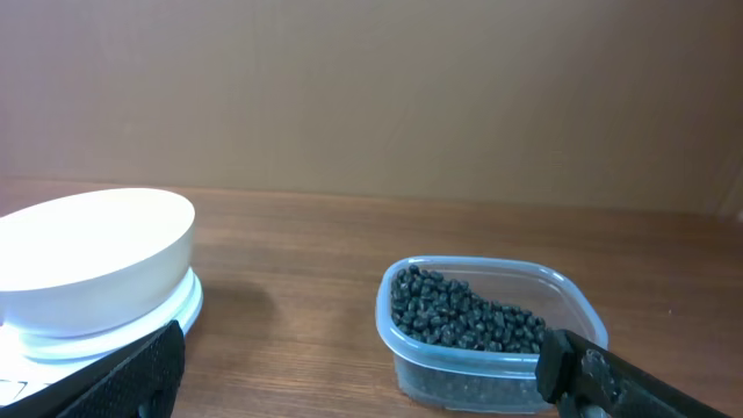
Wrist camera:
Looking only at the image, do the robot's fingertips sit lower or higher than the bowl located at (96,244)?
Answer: lower
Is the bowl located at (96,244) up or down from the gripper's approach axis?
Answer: down
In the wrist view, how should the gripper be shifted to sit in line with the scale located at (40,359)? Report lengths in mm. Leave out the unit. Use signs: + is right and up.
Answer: (-248, -149)
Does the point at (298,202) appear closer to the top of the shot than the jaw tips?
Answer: yes
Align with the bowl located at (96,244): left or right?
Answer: left
